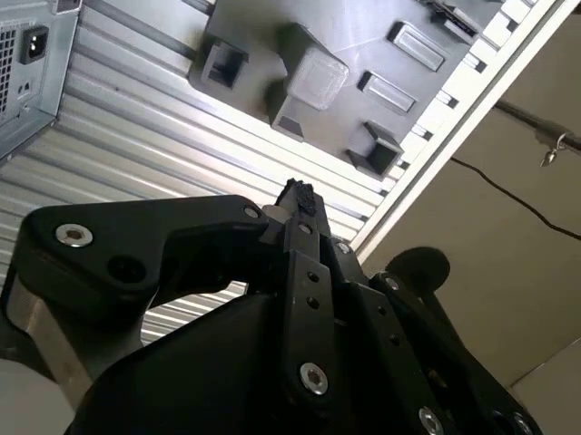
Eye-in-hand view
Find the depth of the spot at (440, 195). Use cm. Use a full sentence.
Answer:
Measured from the camera, the spot at (440, 195) is 139.6 cm away.
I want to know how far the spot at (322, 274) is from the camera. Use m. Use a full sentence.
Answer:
In this image, the depth of the spot at (322, 274) is roughly 0.095 m.
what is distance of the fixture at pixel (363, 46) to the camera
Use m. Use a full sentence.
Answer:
The distance between the lens and the fixture at pixel (363, 46) is 0.317 m.
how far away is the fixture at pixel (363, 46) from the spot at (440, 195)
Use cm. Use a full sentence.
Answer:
The vector from the spot at (440, 195) to the fixture at pixel (363, 46) has a length of 120.2 cm.
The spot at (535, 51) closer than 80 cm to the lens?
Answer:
yes
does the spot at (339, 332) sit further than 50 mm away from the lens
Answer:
yes
